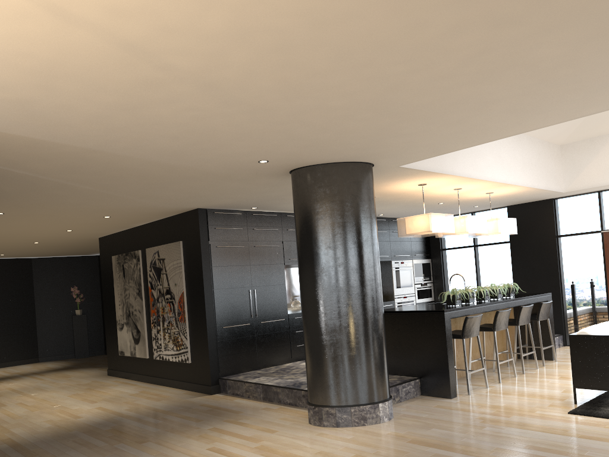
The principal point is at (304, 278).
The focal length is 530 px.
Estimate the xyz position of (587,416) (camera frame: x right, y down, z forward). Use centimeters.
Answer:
(278, 135, 516)

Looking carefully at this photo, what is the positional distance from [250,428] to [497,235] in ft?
17.4

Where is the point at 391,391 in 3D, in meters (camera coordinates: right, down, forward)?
(1.02, 1.33, 6.20)

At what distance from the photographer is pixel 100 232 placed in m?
9.71

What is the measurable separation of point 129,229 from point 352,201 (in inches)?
210

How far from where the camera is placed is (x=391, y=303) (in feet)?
34.7

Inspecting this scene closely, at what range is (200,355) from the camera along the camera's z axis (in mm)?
7835

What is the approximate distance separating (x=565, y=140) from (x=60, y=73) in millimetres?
8396

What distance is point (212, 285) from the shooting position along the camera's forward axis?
25.5ft

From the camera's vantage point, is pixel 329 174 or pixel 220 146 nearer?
pixel 220 146

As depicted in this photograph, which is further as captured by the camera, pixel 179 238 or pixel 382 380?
pixel 179 238

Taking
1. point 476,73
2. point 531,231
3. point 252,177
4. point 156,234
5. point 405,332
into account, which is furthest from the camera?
point 531,231

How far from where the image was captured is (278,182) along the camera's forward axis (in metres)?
6.25

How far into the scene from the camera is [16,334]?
13.4 metres

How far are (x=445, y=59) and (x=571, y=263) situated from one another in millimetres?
7768

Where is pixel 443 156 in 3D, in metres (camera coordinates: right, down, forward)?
(1.73, -1.51, 6.51)

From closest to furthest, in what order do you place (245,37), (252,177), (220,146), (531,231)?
(245,37) → (220,146) → (252,177) → (531,231)

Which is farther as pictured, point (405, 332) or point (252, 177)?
point (405, 332)

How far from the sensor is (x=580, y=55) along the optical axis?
123 inches

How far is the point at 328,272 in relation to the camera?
5.45m

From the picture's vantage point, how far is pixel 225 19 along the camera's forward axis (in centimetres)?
240

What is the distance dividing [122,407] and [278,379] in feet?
7.19

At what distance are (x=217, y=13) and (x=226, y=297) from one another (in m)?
5.80
